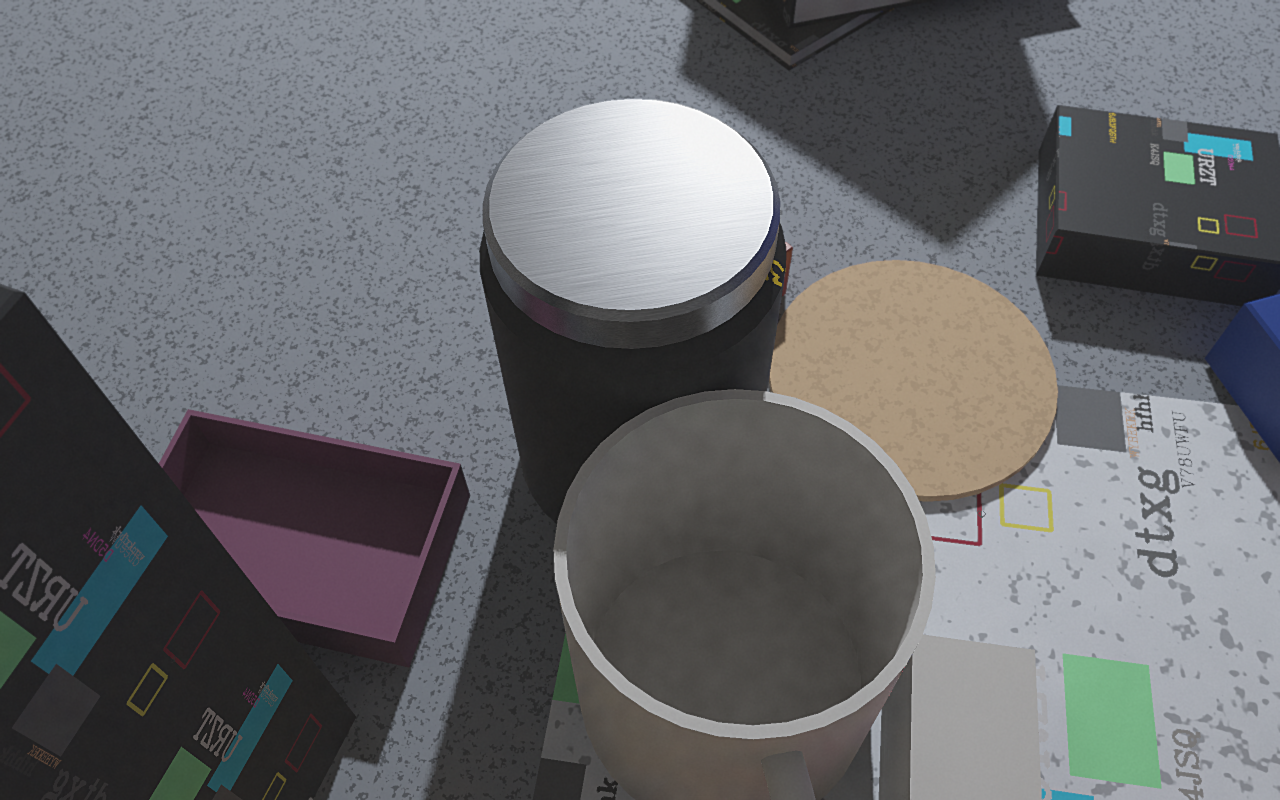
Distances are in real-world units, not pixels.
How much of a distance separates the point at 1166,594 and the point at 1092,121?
0.636 ft

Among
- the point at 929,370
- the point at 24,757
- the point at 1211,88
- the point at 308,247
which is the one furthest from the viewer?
the point at 1211,88

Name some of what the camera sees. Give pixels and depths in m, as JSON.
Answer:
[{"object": "coaster", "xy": [922, 371], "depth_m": 0.399}, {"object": "tray", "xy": [325, 527], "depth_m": 0.371}]

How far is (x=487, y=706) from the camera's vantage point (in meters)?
0.340

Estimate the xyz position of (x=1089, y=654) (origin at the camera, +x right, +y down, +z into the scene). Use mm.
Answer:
(142, 80, 344)

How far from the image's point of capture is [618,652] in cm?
34.3

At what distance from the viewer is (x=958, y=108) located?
481mm

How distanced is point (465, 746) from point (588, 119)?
0.190 metres

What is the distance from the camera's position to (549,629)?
1.158ft

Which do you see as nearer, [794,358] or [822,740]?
[822,740]

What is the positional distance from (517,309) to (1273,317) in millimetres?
264

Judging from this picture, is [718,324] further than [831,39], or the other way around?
[831,39]

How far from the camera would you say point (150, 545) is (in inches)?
8.24

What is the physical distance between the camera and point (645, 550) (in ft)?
1.125

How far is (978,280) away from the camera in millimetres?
429

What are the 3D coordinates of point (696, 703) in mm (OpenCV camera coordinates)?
(17, 93, 334)

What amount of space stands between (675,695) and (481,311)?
0.170 metres

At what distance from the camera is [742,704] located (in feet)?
1.094
